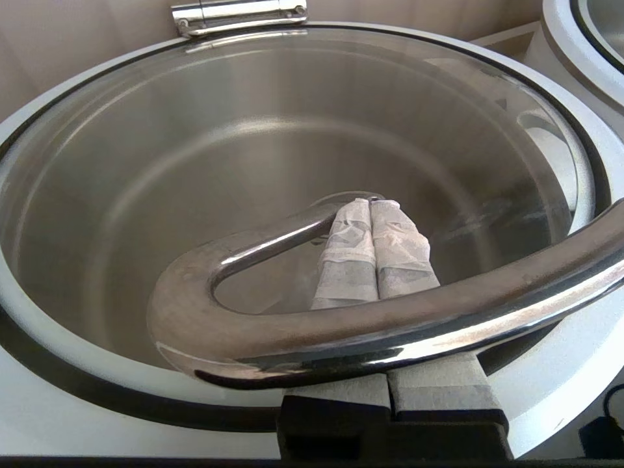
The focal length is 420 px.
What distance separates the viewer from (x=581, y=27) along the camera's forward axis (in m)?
0.381

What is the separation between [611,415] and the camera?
291 mm

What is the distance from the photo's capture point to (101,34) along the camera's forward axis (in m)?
0.365

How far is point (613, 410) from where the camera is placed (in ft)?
0.962

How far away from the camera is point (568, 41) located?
1.185ft

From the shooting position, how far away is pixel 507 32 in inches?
23.98

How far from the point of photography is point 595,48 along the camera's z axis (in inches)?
13.87

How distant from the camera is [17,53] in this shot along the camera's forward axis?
34.8 centimetres
